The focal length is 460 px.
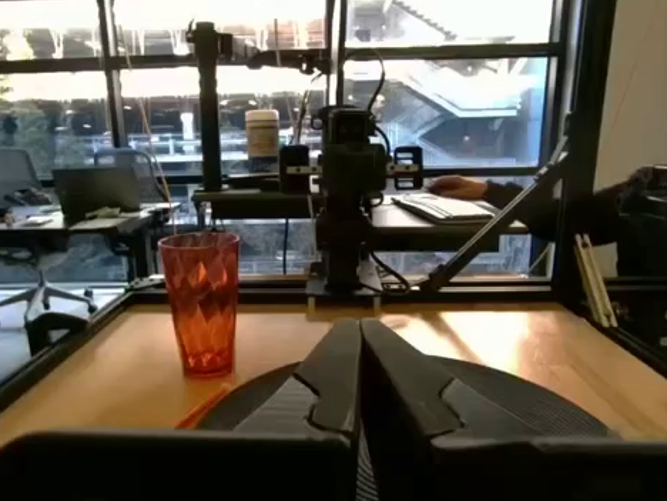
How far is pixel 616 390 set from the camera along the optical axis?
49.5 centimetres

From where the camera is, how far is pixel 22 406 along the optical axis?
467 millimetres

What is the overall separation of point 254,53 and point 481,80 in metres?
2.36

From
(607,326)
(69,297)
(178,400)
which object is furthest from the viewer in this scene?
(69,297)

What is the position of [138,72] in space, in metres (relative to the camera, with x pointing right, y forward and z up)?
(-1.351, 3.108, 1.236)

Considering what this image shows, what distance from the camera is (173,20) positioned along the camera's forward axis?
301.9 centimetres

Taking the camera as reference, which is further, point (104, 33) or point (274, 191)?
point (104, 33)

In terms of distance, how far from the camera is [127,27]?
3032mm

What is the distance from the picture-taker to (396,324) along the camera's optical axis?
66.9 centimetres

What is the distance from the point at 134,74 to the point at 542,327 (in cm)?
325.3

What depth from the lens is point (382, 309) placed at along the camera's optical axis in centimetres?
72.8

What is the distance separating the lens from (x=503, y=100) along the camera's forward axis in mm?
3157

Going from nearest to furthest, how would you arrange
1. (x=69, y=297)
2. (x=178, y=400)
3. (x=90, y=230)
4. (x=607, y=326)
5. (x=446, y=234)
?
(x=178, y=400) < (x=607, y=326) < (x=446, y=234) < (x=90, y=230) < (x=69, y=297)

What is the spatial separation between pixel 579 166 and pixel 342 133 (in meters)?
0.36

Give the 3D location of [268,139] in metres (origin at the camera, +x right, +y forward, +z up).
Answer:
(-0.197, 1.382, 0.335)

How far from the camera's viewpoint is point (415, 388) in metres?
0.07

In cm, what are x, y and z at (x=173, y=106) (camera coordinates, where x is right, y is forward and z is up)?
(-112.1, 314.8, 100.4)

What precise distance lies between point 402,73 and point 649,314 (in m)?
2.74

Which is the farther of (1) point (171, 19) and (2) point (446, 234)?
(1) point (171, 19)

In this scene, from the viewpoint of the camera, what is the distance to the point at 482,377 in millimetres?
496

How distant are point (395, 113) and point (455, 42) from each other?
1.860ft

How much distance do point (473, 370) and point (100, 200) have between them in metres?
1.99

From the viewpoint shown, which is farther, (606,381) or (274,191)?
(274,191)
